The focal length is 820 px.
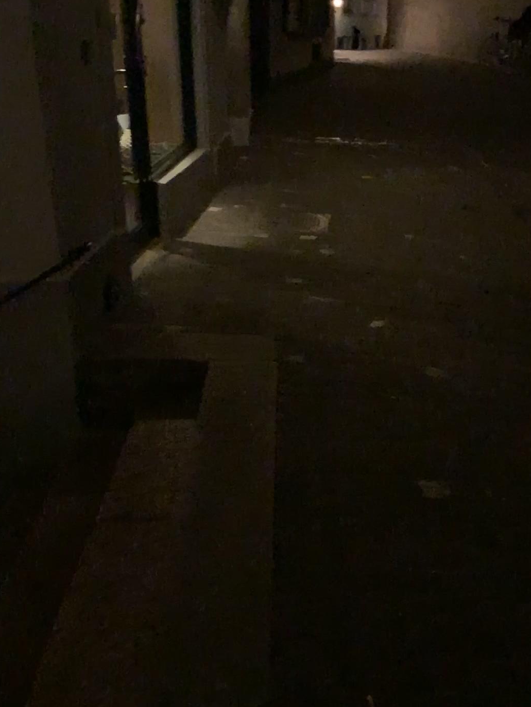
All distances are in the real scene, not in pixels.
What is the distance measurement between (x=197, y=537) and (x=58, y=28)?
2.14 metres

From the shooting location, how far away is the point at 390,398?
3.16 metres

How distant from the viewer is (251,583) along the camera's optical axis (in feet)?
7.04

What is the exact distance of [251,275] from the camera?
4.66m

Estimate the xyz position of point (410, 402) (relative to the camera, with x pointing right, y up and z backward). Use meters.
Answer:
(0.55, -0.19, -3.13)

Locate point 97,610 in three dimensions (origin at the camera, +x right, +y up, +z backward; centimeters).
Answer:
(-47, -71, -231)

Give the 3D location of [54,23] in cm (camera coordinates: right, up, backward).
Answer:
(-84, 131, -322)

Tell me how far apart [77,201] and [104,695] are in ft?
7.28

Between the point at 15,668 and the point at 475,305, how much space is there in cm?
280

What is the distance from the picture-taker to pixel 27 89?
3098 millimetres

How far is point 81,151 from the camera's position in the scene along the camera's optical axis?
3.60 m

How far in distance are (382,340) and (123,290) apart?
1412mm

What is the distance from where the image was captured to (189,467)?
114 inches

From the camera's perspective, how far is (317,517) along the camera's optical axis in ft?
7.95

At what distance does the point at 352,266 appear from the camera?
482cm

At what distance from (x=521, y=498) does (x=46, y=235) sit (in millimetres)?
2092

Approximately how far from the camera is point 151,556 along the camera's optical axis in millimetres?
2466
